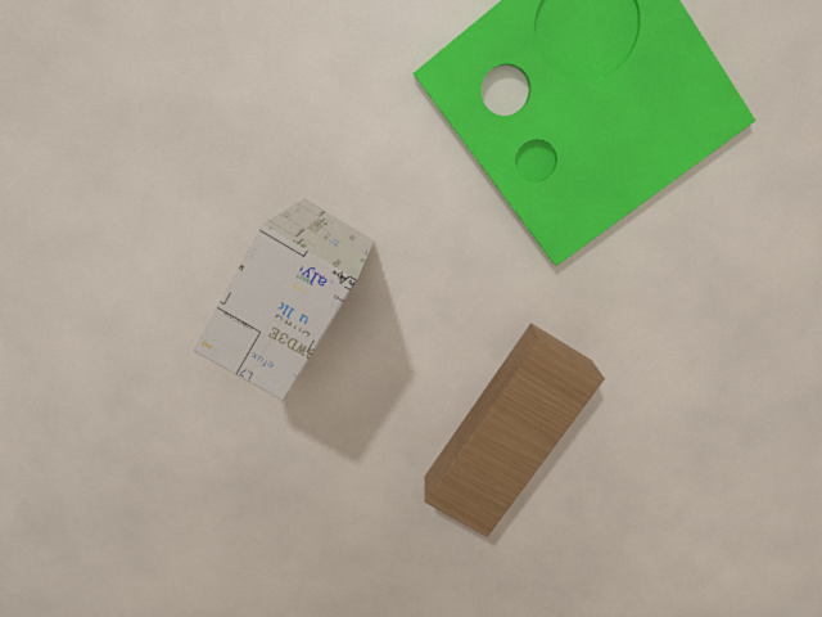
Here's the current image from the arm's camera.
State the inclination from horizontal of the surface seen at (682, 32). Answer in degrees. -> 0
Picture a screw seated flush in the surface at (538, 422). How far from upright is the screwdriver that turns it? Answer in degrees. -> 0
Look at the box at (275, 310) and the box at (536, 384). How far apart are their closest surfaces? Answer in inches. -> 4
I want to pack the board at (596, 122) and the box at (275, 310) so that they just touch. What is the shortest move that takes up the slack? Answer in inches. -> 3
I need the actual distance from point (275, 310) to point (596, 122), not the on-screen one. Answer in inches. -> 7
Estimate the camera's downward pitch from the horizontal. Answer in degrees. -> 75
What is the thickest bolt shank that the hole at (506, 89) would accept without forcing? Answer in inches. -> 1
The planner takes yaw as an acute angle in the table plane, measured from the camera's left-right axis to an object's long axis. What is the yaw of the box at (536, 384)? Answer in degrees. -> 58
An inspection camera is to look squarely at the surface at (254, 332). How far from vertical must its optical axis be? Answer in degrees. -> 0
